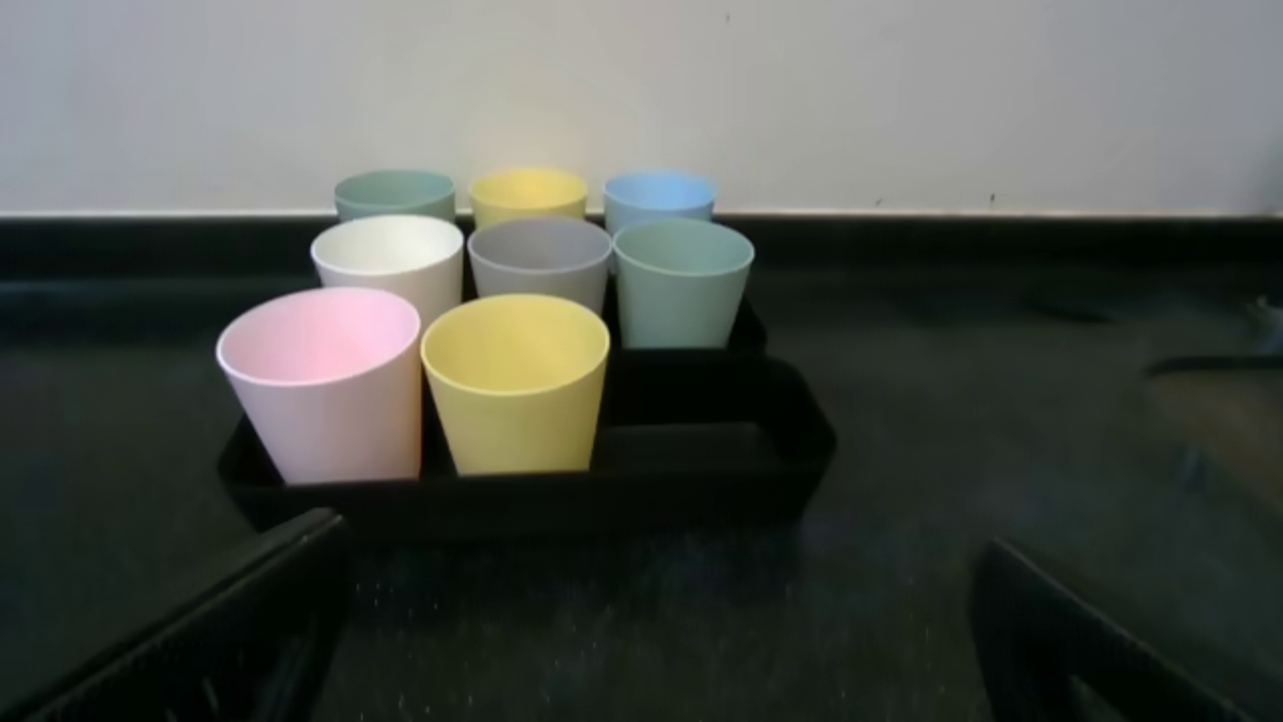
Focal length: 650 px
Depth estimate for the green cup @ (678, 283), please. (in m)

0.319 meters.

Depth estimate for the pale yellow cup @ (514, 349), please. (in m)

0.295 meters.

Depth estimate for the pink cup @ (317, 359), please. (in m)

0.282 meters.

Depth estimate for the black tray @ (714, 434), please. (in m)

0.347 meters.

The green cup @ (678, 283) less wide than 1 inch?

No.

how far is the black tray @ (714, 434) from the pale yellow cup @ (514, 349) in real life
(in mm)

119 millimeters.

